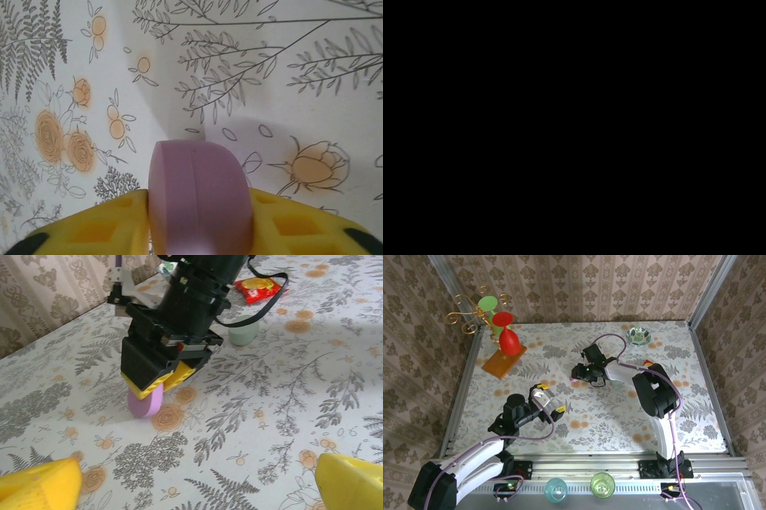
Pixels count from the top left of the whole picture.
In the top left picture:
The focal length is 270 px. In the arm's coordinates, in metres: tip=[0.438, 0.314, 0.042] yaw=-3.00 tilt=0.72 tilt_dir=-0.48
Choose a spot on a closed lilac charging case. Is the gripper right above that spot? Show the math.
Closed lilac charging case: at (200, 197)
Where the gripper would land: (194, 202)
Error right in the picture ≈ 0.012 m
Error up in the picture ≈ 0.009 m
Picture right, in the arm's axes = (cos(yaw), sin(yaw)) = (cos(-3.00), sin(-3.00)) = (-0.990, -0.141)
Picture up, in the arm's axes = (-sin(yaw), cos(yaw)) = (0.141, -0.990)
Move = error right * picture right + error up * picture up = 0.012 * (-0.990, -0.141) + 0.009 * (0.141, -0.990) = (-0.011, -0.011) m
Goal = tip + move = (0.438, 0.314) + (-0.011, -0.011) = (0.427, 0.303) m
Length of the move = sqrt((-0.011)^2 + (-0.011)^2) = 0.016 m
Lined up (within 0.02 m)? 0.016 < 0.02, so yes
